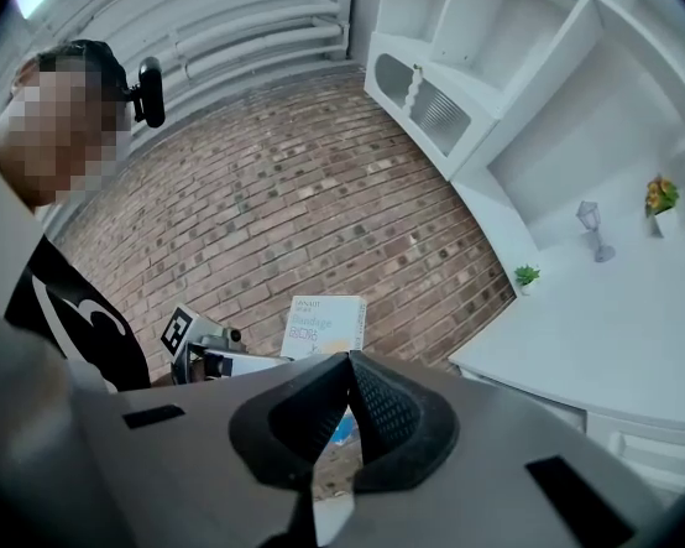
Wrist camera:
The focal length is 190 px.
**How far does the camera sit from the surface at 226,368 in inches? Return JSON.**
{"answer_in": 7.1}

**Which is further into the scene, the surface at 189,363 or the surface at 446,129? Return JSON.**
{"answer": "surface at 446,129"}

**I'm wondering how far the surface at 226,368 is from the surface at 446,129. (in inches) Return JSON.**
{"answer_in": 31.7}

**What's the distance to the surface at 465,234 from the camera position in inches? Return JSON.**
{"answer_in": 27.5}

**Report the depth value at the surface at 477,177. (in inches) Return JSON.**
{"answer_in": 23.3}

**How much distance separates the camera from the surface at 416,161 in inches? Return JSON.**
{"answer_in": 29.7}

**What's the camera's distance to the surface at 375,212 in inches? Return JSON.**
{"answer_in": 27.4}

**Next, the distance between the surface at 375,212 and the surface at 477,177. (in inches) Return JSON.**
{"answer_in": 17.9}

